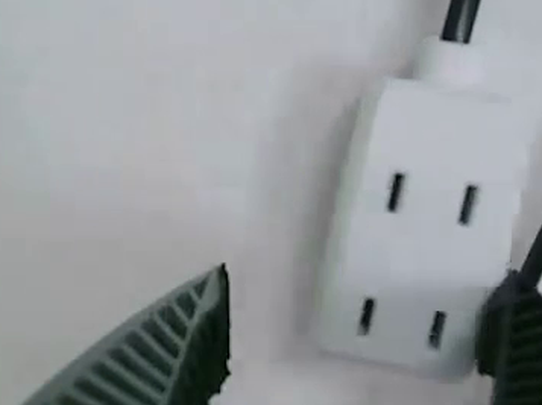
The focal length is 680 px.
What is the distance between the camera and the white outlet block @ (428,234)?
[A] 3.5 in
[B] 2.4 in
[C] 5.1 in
C

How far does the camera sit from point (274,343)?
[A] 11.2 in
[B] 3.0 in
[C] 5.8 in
C

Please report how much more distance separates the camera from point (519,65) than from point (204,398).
0.9 in

